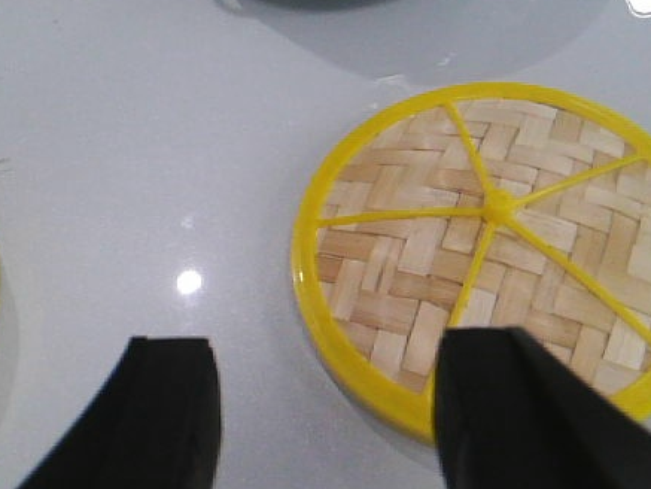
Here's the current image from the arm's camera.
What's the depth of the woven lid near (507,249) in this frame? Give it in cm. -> Approximately 37.1 cm.
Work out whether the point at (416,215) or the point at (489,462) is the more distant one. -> The point at (416,215).
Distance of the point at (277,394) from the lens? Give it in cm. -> Approximately 38.7 cm.
